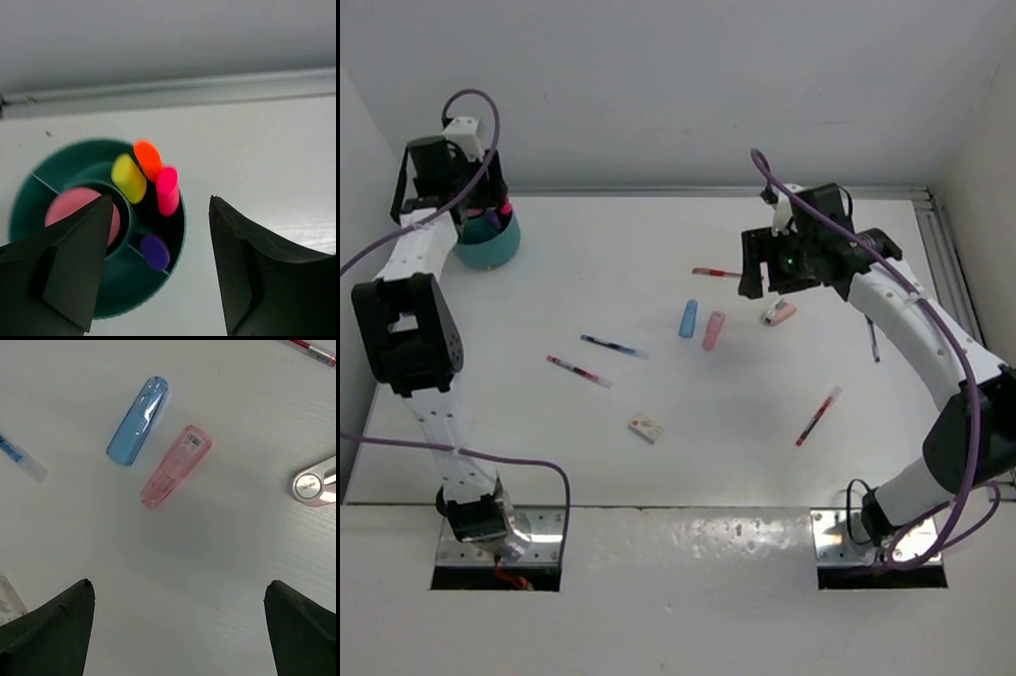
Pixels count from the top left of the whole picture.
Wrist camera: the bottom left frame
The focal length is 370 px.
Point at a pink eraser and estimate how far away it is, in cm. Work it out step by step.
Location: (176, 465)
Opposite edges: (145, 503), (202, 431)
Apparent size = sqrt((202 - 145)^2 + (503 - 431)^2) = 92 px
Physical size: about 8.5 cm
Depth = focal length * physical size / apparent size = 370 * 8.5 / 92 = 34.2 cm
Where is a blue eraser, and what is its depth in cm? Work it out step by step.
Location: (138, 420)
Opposite edges: (116, 463), (160, 377)
Apparent size = sqrt((160 - 116)^2 + (463 - 377)^2) = 97 px
Physical size: about 8.5 cm
Depth = focal length * physical size / apparent size = 370 * 8.5 / 97 = 32.4 cm
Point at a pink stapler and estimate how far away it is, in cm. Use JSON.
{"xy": [334, 478], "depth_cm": 29.2}
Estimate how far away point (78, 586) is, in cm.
13.1
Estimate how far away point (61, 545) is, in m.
0.377
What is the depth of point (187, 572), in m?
0.354
